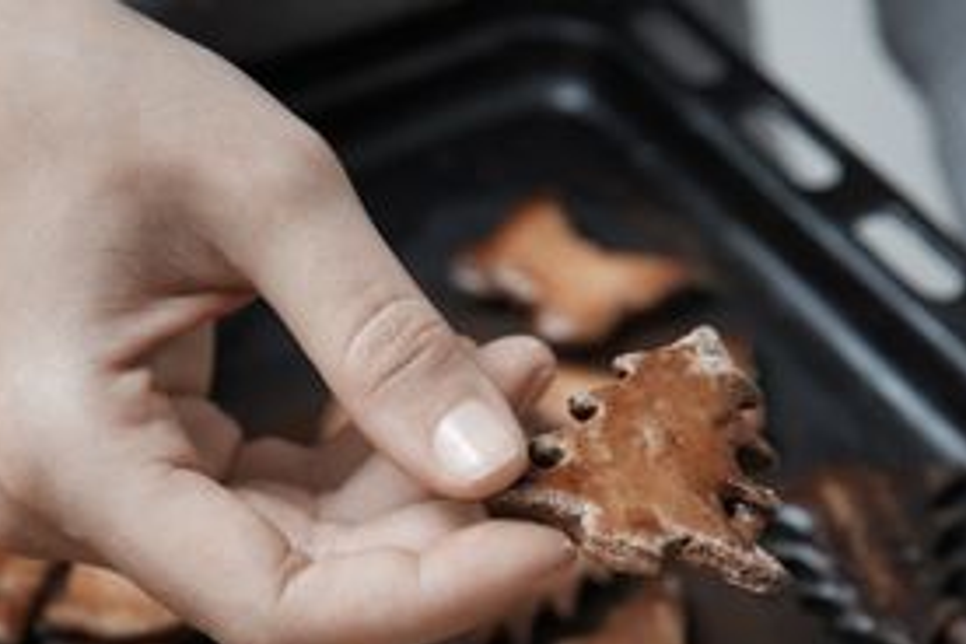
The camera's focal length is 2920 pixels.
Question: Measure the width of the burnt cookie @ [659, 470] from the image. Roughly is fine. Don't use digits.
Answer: five centimetres

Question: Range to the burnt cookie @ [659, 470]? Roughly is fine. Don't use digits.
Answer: fifty-three centimetres

